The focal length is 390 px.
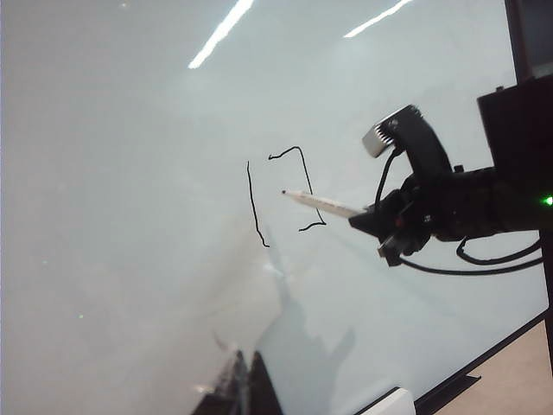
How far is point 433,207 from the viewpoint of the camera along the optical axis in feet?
1.12

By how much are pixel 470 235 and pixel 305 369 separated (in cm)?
34.4

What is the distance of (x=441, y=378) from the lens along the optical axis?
69.7 centimetres

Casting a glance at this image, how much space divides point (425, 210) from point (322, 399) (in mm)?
377

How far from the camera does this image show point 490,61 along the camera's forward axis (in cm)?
71.4

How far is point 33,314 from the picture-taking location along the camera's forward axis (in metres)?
0.42

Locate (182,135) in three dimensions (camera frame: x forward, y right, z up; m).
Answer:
(0.477, -0.123, 0.089)

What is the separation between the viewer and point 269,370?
0.55 metres

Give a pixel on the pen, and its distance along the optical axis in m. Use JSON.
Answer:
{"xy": [324, 204], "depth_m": 0.467}

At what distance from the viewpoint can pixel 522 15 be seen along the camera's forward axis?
710 millimetres

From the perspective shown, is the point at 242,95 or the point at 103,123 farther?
the point at 242,95

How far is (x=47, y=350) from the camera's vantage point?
0.43 m

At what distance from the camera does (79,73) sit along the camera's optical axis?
1.394 feet

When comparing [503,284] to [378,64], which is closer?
[378,64]

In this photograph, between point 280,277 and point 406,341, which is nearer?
point 280,277

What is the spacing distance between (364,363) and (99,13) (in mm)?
593

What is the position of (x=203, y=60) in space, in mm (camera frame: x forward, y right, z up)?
(482, -98, 182)

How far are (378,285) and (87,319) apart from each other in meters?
0.41
